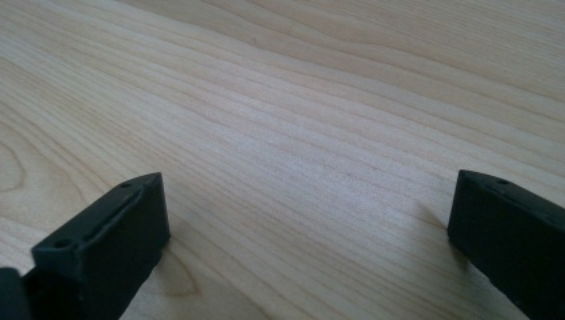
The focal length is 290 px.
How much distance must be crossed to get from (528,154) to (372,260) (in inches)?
3.06

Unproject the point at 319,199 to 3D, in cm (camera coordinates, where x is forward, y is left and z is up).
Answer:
(10.4, -1.3, -1.4)

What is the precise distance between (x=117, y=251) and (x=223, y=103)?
0.247ft

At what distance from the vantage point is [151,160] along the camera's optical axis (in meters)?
0.111

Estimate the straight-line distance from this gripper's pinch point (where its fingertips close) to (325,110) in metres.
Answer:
0.030

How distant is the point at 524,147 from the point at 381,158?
0.058 metres

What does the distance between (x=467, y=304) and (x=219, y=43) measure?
14.2 cm

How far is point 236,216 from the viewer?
0.101 meters

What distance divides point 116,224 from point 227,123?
0.214 feet

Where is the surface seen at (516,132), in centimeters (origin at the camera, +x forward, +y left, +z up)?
(11.7, -9.5, 1.1)

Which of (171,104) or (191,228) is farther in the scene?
(171,104)

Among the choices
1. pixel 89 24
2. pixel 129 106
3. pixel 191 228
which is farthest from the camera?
pixel 89 24

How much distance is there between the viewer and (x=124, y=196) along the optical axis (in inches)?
2.71

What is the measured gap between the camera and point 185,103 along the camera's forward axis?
0.401 feet

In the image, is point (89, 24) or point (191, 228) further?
point (89, 24)

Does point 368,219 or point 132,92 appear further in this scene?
point 132,92

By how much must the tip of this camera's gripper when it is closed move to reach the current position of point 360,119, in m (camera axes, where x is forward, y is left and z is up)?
(0.007, -0.023, 0.023)

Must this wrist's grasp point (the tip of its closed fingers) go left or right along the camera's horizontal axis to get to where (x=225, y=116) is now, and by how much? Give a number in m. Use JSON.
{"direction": "left", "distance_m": 0.032}

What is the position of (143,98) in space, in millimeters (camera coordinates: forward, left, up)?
(124, 59, 26)

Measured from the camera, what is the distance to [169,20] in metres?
0.145

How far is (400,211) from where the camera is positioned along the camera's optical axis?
0.102 m

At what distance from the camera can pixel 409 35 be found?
141 mm

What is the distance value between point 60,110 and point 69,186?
0.122 ft

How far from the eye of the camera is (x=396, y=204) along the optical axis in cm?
10.4

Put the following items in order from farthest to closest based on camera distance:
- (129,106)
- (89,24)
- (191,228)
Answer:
(89,24) → (129,106) → (191,228)

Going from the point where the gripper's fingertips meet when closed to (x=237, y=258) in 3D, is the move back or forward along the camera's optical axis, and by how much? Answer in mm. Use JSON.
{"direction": "back", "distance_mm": 17}

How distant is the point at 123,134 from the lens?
11.6 cm
